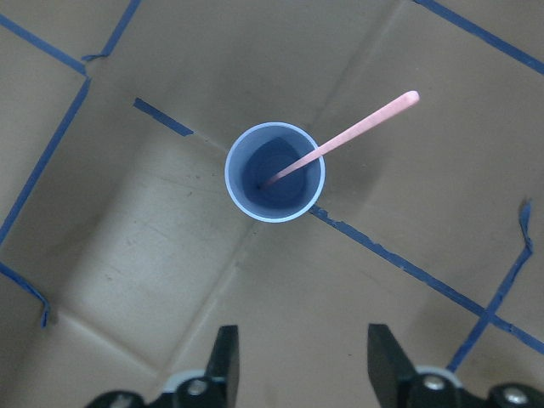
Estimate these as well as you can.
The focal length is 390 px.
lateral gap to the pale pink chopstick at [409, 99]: right: 2 in
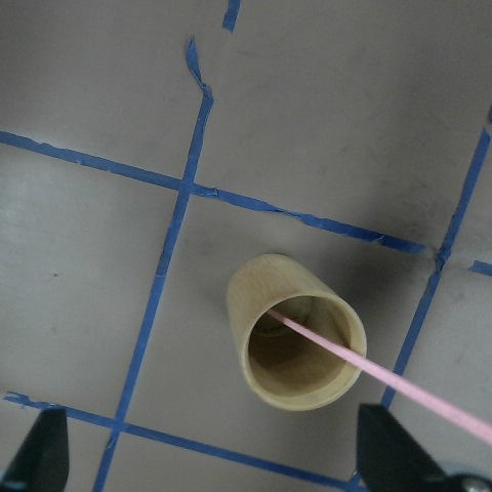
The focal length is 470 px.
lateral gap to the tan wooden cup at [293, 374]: right: 3 in
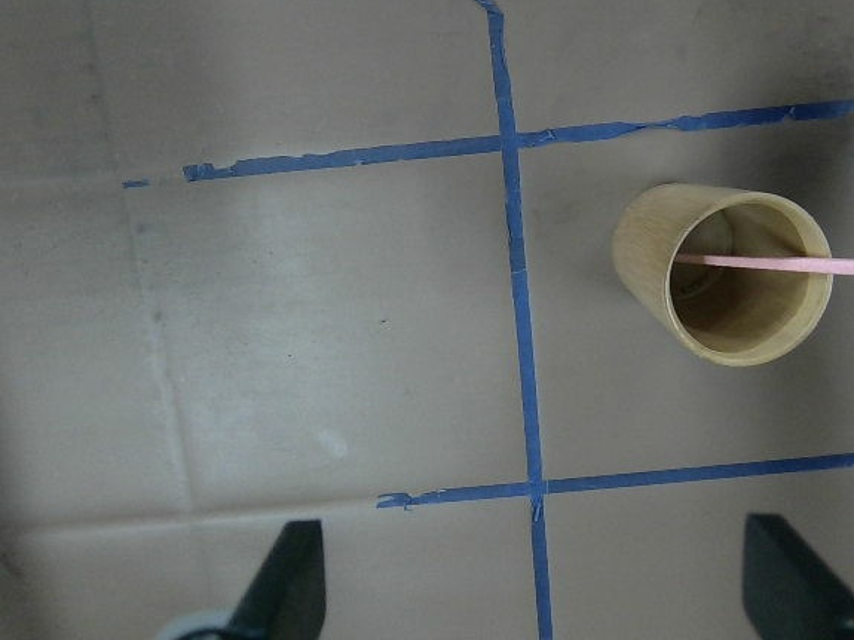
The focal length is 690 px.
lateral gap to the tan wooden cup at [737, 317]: right: 5 in
